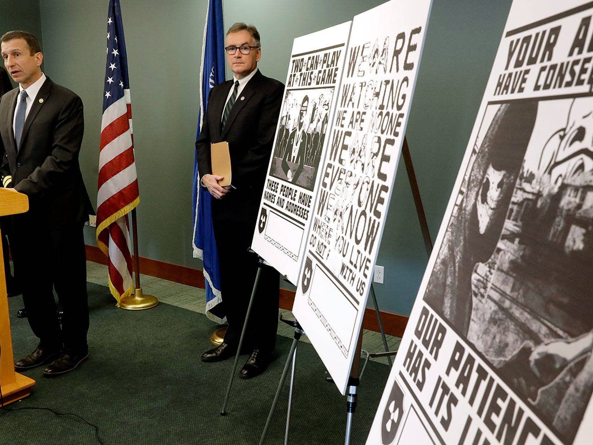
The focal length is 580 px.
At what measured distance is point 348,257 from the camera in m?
1.28

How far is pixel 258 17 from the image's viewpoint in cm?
376

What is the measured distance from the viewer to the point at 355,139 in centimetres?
142

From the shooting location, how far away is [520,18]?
2.84 feet

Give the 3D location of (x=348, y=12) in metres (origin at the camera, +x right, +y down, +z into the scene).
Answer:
(0.30, -1.21, 3.37)

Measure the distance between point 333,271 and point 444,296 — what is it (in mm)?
546

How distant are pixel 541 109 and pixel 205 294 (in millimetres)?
3254

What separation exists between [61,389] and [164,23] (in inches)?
107

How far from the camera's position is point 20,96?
2.79m

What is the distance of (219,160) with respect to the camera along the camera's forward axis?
106 inches

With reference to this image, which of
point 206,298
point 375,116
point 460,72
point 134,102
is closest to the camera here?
point 375,116

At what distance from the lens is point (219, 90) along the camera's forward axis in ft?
9.83

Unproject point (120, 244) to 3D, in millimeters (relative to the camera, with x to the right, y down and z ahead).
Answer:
(-1171, 146, 3835)

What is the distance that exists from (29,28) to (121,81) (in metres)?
1.77

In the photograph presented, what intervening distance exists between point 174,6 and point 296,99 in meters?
2.47

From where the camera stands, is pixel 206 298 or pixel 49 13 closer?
pixel 206 298

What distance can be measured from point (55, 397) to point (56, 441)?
40 centimetres

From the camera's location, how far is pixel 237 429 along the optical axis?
238 cm

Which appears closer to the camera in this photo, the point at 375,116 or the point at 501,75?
the point at 501,75

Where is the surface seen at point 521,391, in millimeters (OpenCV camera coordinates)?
(239, 180, 605)

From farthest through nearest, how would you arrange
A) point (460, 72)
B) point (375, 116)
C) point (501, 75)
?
point (460, 72) → point (375, 116) → point (501, 75)

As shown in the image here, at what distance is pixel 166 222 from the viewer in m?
4.55

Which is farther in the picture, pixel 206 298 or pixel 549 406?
pixel 206 298
